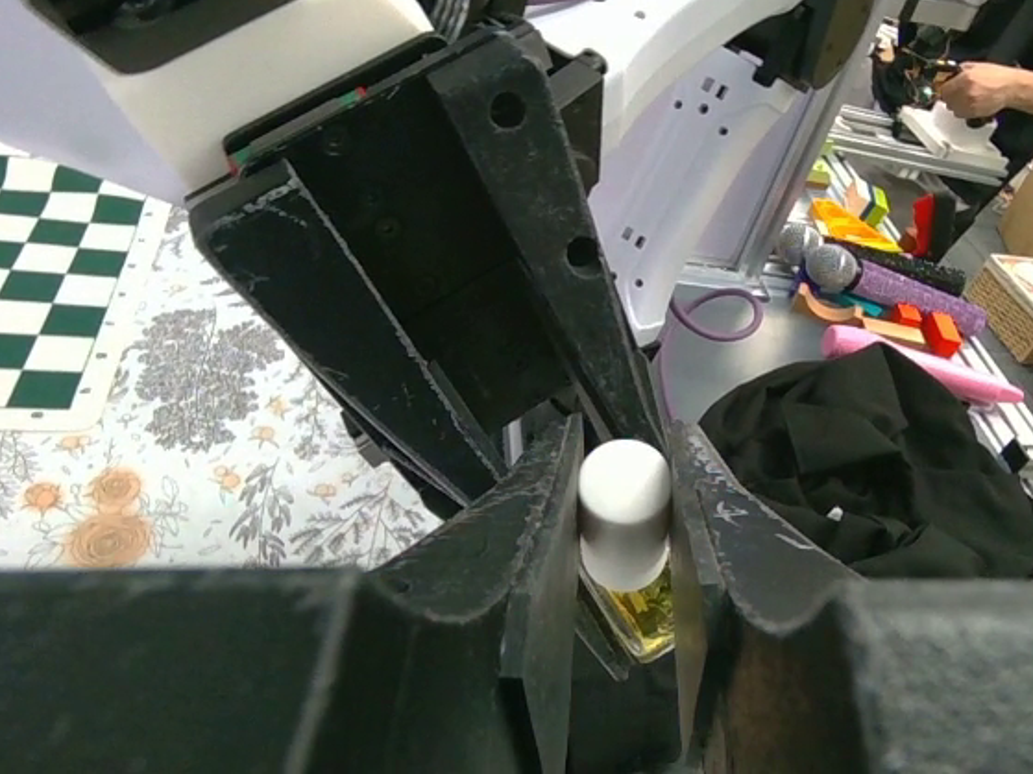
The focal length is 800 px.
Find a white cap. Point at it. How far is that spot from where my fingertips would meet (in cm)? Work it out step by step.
Where the fingertips would meet: pixel (624, 439), depth ≈ 14.9 cm
White cap: pixel (623, 477), depth ≈ 12.9 cm
Ahead = object depth - fingertip depth = 12.9 - 14.9 = -2.0 cm
Right of the fingertips ≈ 0.0 cm
Down from the fingertips ≈ 0.4 cm
Distance = √(ahead² + right² + down²) = √((-2.0)² + 0.0² + 0.4²) = 2.0 cm
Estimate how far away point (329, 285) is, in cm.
15.0
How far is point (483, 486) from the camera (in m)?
0.162
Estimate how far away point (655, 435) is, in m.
0.169
